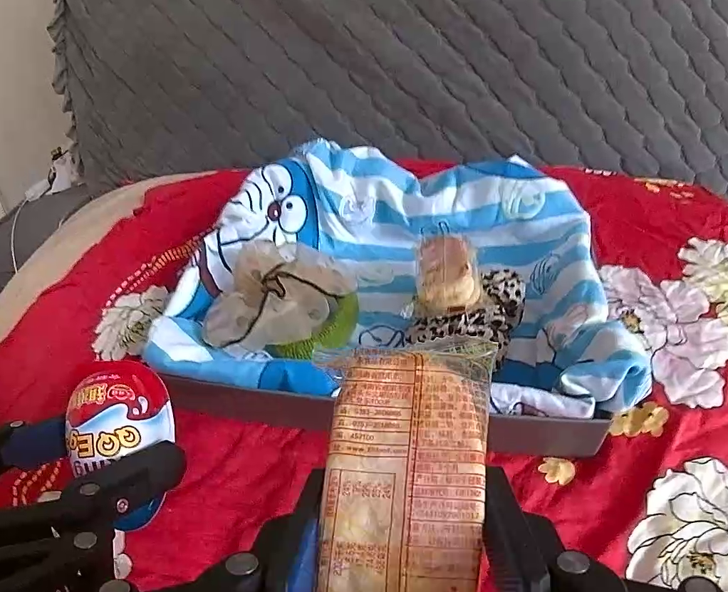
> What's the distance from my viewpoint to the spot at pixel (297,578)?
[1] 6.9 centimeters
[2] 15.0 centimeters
[1]
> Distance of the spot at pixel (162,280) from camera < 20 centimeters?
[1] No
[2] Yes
[1]
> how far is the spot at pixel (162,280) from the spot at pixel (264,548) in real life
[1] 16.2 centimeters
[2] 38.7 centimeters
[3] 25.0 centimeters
[2]
